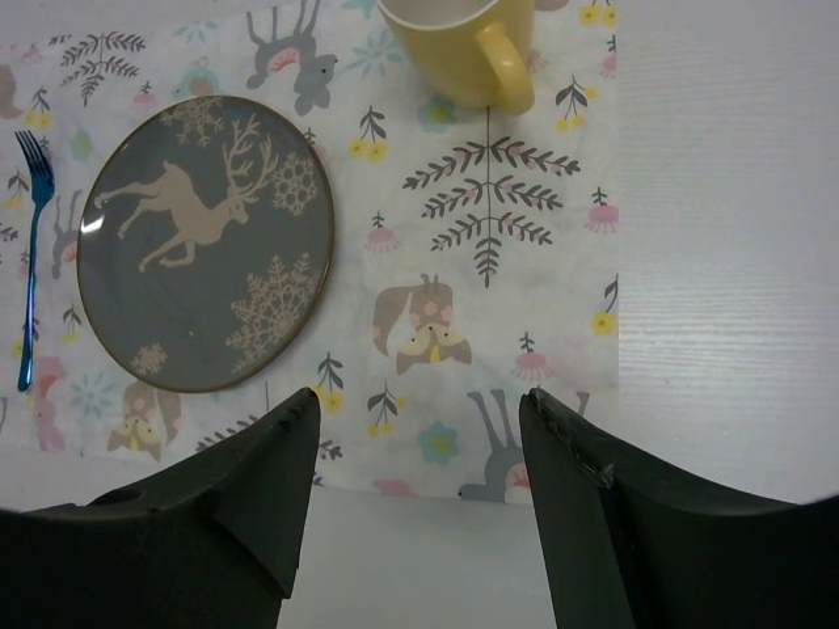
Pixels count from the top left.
teleop check: sideways distance from claw to the plate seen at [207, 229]?
[A] right by 0.156 metres
[B] left by 0.156 metres
[B] left by 0.156 metres
Along the approach direction, how far is the yellow cup past the fingertips?
[A] 0.184 metres
[B] 0.806 metres
[C] 0.385 metres
[A] 0.184 metres
Please estimate the fingertips' distance from the thin light blue handle.
[A] 0.279 metres
[B] 0.633 metres
[C] 0.186 metres
[D] 0.420 metres
[D] 0.420 metres
The plate: still ahead of the fingertips after they advance 0.3 metres in the direction they face?
[A] No
[B] Yes
[A] No
